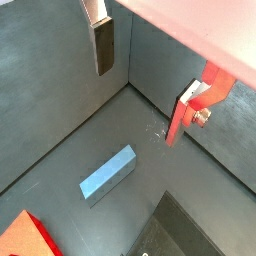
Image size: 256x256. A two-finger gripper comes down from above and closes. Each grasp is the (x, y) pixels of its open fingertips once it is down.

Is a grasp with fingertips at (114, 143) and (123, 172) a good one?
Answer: No

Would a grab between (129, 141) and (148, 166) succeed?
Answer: No

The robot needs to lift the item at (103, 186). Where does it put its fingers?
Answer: [[104, 159], [107, 210]]

